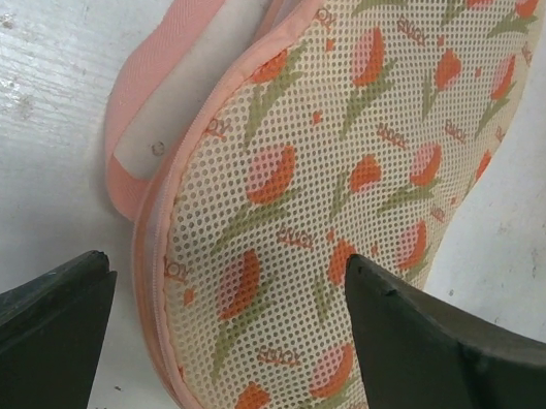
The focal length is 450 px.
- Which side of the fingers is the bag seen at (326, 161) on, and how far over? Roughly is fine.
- Right by 43 millimetres
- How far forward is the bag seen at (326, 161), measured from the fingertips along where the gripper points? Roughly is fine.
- 63 millimetres
